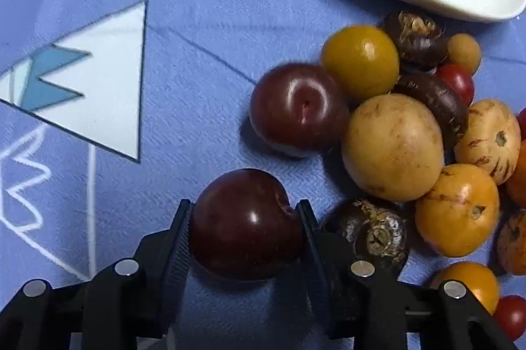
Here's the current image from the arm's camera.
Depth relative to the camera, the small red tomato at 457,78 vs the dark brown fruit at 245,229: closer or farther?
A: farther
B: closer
A: farther
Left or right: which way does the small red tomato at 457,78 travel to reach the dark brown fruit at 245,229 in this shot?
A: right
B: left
B: left
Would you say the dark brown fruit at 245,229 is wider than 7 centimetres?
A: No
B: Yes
A: No
